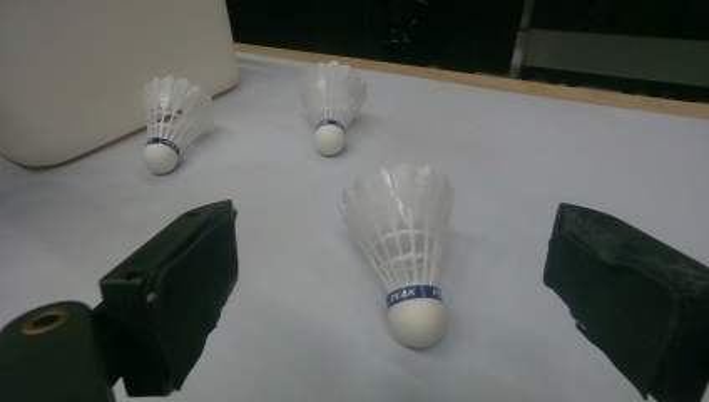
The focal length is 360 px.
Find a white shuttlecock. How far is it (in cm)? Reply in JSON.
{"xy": [397, 203], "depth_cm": 18.0}
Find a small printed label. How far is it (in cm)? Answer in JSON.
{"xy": [417, 290], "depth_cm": 16.3}
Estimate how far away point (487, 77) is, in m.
0.494
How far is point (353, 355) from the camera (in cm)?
17.0
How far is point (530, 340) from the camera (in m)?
0.171
